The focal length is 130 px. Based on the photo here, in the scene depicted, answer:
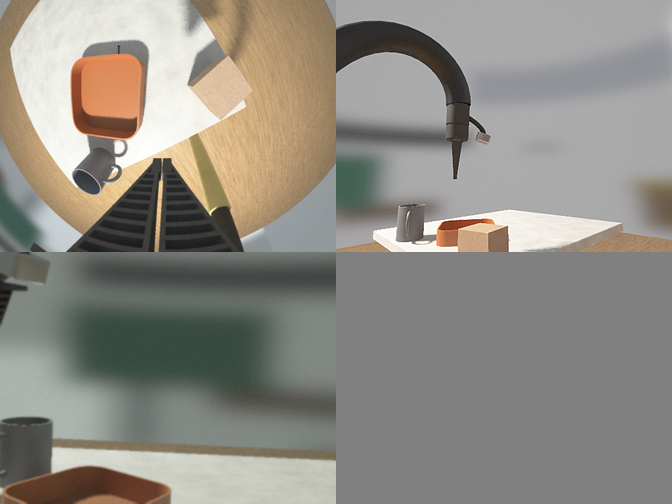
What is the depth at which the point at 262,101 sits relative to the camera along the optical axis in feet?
3.848

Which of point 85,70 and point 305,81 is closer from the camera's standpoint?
point 85,70

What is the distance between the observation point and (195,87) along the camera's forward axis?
0.202 metres

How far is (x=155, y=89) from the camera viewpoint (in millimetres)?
276

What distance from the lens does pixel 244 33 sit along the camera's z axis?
944 millimetres

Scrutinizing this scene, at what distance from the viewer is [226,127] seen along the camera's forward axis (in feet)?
4.204

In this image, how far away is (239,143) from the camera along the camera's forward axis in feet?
4.406

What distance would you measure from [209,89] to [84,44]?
0.311 metres

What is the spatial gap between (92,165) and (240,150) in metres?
1.527

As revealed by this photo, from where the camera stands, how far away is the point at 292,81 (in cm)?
105.9

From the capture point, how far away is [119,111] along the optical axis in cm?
29.0

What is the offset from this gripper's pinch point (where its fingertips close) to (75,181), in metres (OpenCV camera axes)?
(-0.225, 0.105, 0.129)

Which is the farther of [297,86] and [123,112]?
[297,86]

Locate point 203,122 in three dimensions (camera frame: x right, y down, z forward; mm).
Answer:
(84, -8, 299)

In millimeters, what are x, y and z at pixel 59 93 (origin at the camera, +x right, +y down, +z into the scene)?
(-308, -93, 277)

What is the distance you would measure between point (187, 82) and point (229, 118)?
1144mm

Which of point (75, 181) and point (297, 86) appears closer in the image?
point (75, 181)

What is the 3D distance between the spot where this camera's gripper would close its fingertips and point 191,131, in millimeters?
198

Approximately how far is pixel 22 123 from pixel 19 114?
7.22 inches

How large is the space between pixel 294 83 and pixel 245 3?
1.145m

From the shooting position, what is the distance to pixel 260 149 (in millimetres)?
1372

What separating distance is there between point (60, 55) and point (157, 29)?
0.276 m

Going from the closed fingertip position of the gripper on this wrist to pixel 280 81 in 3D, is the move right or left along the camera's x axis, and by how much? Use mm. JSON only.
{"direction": "right", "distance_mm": 1322}

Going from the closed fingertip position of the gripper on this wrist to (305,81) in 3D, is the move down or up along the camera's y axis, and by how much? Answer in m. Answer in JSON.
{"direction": "up", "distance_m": 0.651}

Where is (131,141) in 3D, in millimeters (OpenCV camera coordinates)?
(-93, 39, 319)
